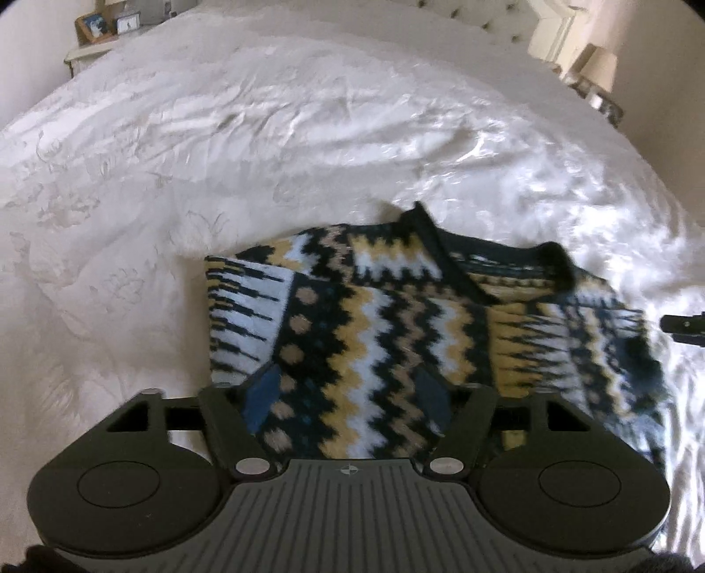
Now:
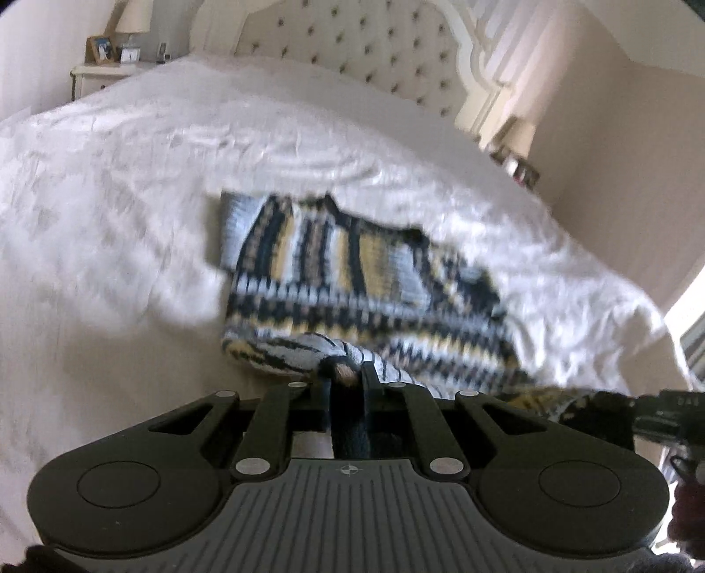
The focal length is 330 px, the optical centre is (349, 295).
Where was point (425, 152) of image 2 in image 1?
[514, 92]
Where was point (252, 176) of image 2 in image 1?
[274, 183]
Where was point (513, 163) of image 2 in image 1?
[598, 99]
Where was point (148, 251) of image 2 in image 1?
hidden
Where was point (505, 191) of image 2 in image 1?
[610, 143]
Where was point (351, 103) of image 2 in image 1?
[409, 33]
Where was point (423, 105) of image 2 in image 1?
[491, 31]
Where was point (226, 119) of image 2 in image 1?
[236, 77]
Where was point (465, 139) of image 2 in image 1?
[546, 70]
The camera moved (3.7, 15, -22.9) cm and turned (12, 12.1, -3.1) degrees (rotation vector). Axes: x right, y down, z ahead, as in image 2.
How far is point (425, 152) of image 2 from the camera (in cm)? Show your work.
In image 1: (514, 92)
Lens distortion: too large to triangulate
Depth by eye ~ 113.4 cm
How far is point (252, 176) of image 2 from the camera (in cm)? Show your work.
In image 1: (274, 183)
Lens distortion: too large to triangulate
Depth by eye ~ 50.7 cm
